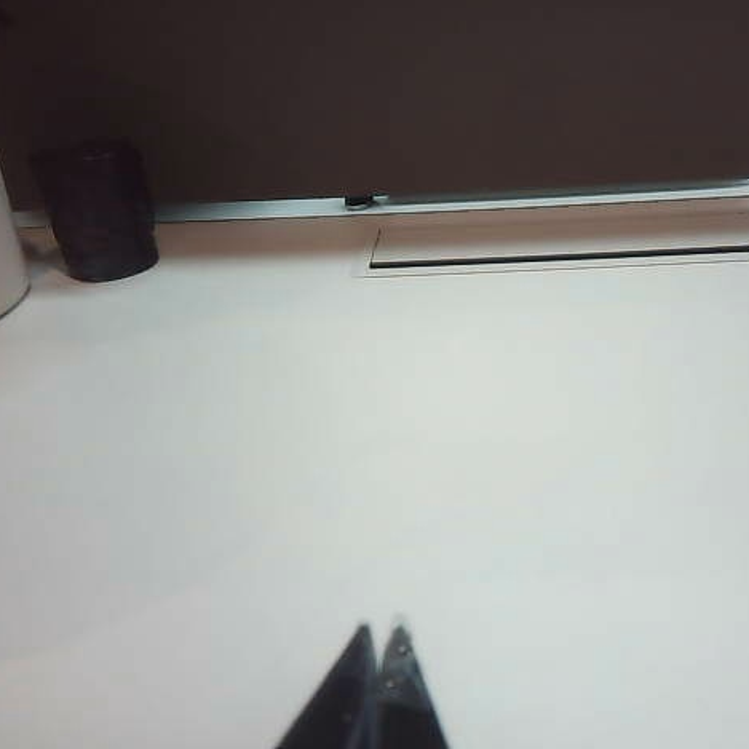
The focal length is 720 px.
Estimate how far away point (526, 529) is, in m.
0.330
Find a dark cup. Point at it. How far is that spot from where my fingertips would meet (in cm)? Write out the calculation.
Where the fingertips would meet: pixel (383, 658), depth ≈ 9.5 cm
Dark cup: pixel (98, 208), depth ≈ 58.6 cm
Forward = object depth - fingertip depth = 58.6 - 9.5 = 49.1 cm
Right of the fingertips ≈ -27.7 cm
Down from the fingertips ≈ -16.6 cm
Distance = √(forward² + right² + down²) = √(49.1² + (-27.7)² + (-16.6)²) = 58.8 cm
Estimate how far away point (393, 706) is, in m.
0.080
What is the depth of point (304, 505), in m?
0.353
